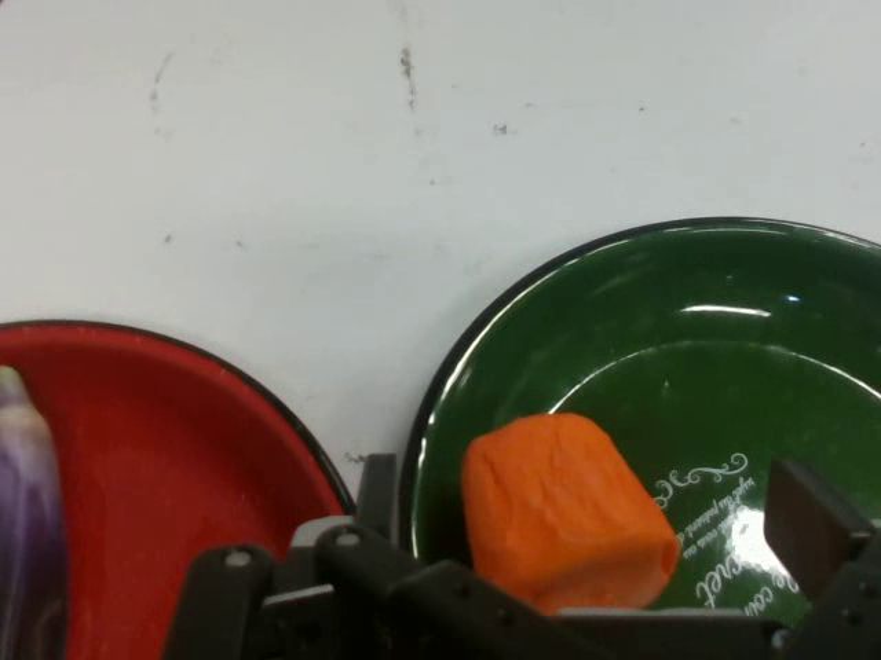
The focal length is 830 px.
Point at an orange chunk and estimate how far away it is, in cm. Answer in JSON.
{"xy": [566, 517], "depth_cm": 21.9}
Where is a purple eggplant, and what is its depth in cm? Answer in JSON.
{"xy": [26, 509], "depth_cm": 25.2}
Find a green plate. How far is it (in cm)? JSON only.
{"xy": [772, 316], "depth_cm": 29.8}
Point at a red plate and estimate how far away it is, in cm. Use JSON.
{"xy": [165, 455], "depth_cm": 28.7}
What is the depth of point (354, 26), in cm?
39.2
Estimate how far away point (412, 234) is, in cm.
33.5
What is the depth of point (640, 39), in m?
0.38
